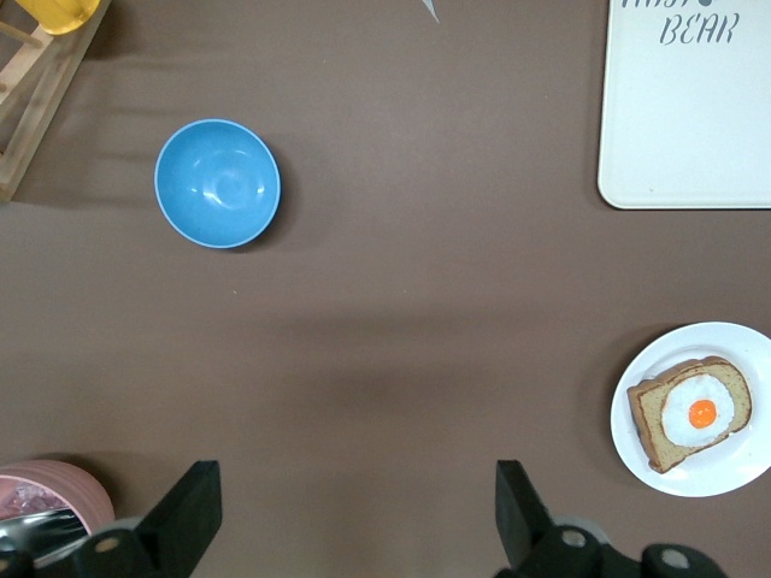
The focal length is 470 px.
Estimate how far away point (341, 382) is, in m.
0.59
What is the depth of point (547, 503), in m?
0.61
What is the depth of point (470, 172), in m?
0.54
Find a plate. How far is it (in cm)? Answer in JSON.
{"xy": [727, 466], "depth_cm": 57.2}
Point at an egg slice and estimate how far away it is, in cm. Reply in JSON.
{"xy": [696, 414], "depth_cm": 55.1}
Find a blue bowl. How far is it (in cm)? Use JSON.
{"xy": [218, 181], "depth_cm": 53.7}
